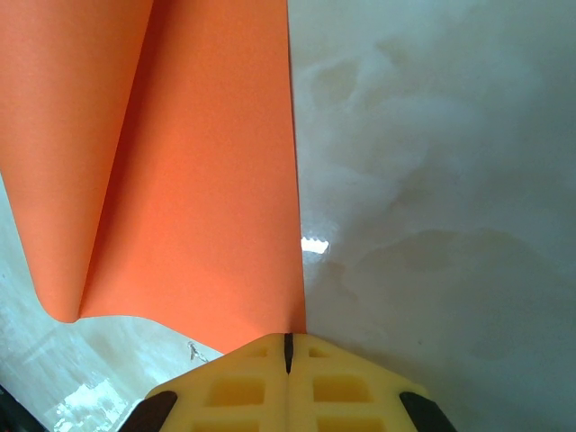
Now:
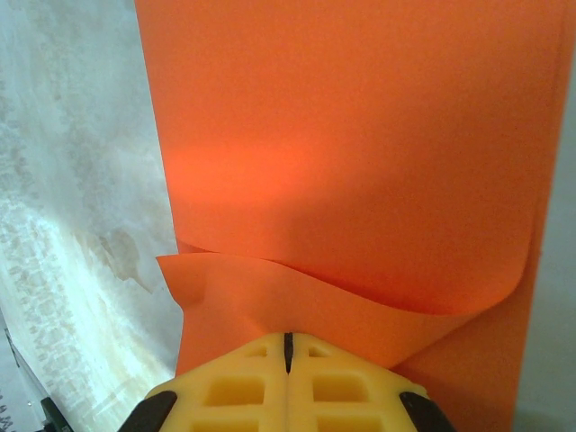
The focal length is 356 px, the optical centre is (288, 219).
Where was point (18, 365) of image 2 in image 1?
out of view
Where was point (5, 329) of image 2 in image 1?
out of view
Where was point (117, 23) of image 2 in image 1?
out of view
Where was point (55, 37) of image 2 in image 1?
out of view
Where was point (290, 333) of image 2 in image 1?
on the gripper
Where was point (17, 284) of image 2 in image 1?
out of view
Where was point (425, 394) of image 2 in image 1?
on the gripper
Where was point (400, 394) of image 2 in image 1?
on the gripper
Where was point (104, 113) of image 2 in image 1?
out of view
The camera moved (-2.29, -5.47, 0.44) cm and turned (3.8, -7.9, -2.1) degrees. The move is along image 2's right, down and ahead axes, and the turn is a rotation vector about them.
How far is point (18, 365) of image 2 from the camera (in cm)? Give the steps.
Match in image 1: out of view, so can't triangulate
Depth by eye ≈ 61.2 cm
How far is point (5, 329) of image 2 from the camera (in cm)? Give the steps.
Match in image 1: out of view, so can't triangulate
Depth by eye ≈ 60.0 cm
